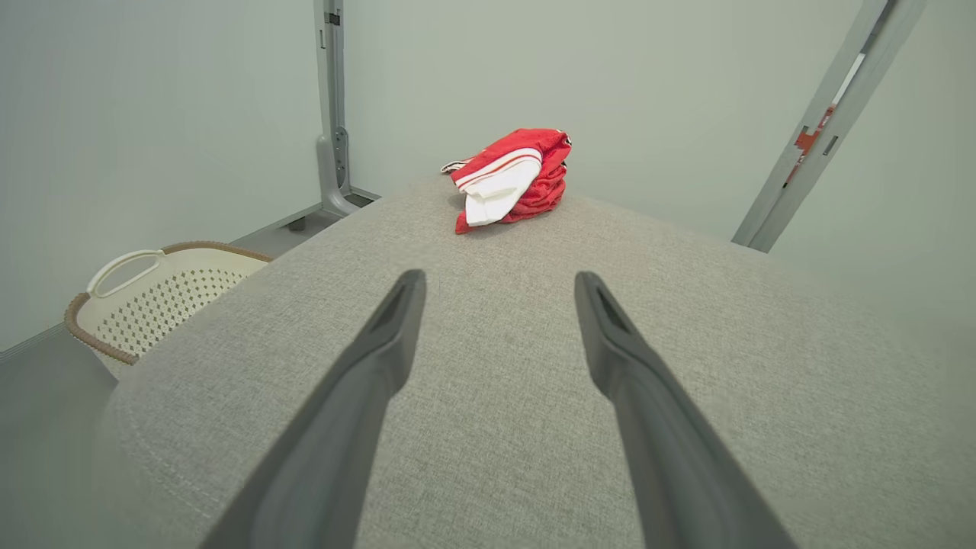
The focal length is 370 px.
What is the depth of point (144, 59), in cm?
50.0
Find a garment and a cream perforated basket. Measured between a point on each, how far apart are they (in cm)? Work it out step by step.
Garment: at (509, 181), depth ≈ 38.4 cm
Cream perforated basket: at (120, 319), depth ≈ 55.4 cm
Difference across the image ≈ 62.0 cm
Depth difference = 55.4 − 38.4 = 17.0 cm
Total distance = √(difference across the image² + depth difference²) = √(62.0² + 17.0²) = 64.3 cm
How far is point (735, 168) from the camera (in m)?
0.70
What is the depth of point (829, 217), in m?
0.68
